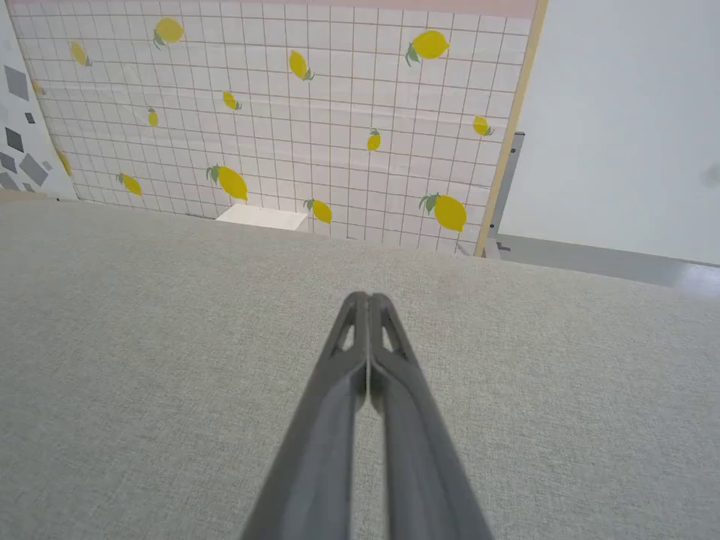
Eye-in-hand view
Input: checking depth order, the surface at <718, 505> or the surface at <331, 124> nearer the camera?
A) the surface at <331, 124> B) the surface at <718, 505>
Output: B
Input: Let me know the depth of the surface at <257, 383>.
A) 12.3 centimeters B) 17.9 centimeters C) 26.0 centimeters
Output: C
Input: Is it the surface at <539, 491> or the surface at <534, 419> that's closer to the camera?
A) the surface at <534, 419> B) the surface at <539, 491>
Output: B
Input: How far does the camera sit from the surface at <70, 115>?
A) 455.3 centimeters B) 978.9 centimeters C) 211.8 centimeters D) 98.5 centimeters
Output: D
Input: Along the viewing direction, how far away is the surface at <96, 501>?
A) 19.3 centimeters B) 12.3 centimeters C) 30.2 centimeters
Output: A
